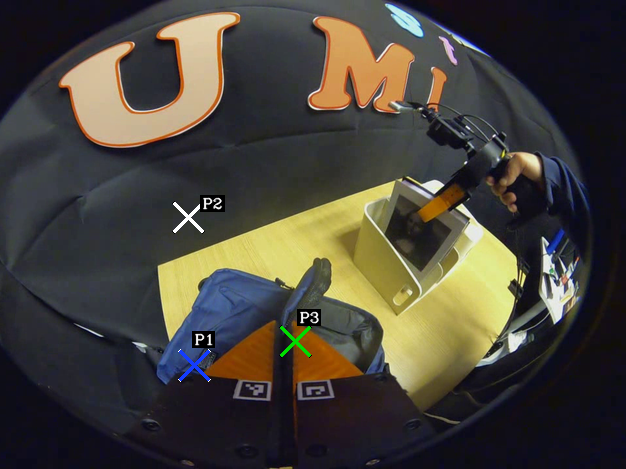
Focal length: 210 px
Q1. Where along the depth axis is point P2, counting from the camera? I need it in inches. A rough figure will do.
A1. 18 inches.

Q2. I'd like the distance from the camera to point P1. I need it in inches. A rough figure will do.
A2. 10 inches.

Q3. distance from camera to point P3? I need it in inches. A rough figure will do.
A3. 4 inches.

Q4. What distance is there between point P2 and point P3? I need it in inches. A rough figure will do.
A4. 19 inches.

